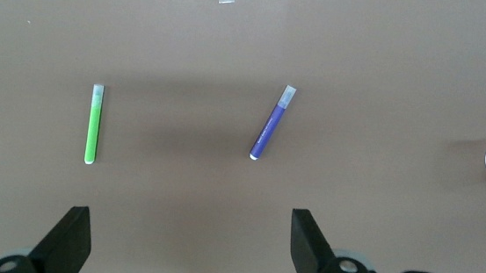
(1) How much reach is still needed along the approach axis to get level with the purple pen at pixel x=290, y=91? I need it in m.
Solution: approximately 0.387 m
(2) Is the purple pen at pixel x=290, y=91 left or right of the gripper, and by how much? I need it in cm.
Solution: 13.3 cm right
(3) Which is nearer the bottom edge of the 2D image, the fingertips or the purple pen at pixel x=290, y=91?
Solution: the fingertips
